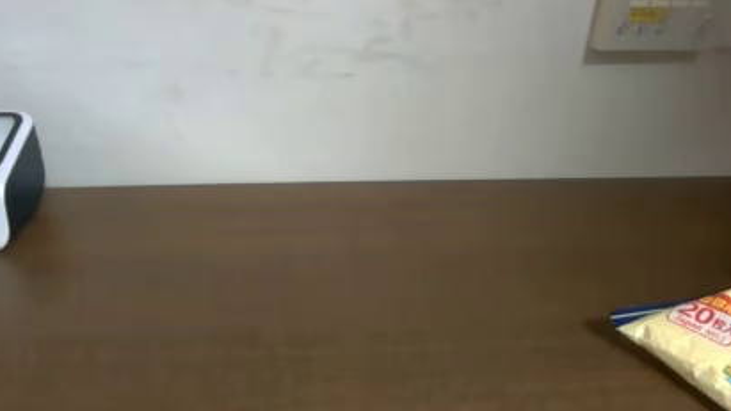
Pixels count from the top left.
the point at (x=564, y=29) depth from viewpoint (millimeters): 608
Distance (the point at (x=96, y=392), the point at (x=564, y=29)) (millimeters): 540
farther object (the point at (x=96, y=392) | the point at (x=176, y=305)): point at (x=176, y=305)
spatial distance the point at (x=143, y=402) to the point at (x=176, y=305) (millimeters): 100
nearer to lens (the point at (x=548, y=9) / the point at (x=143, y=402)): point at (x=143, y=402)
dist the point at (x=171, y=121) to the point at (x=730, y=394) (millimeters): 517
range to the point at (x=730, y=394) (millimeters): 342
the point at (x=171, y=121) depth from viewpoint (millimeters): 587
